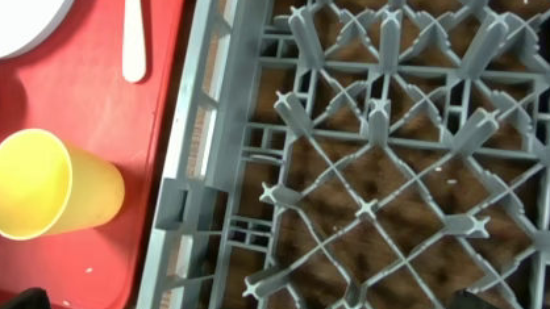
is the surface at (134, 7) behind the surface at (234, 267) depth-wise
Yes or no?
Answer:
Yes.
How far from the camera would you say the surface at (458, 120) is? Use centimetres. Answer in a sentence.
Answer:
Its depth is about 29.7 centimetres.
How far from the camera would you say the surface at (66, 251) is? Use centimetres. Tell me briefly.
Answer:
Roughly 35.2 centimetres from the viewpoint.
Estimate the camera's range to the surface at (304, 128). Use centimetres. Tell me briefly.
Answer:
Roughly 29.1 centimetres.
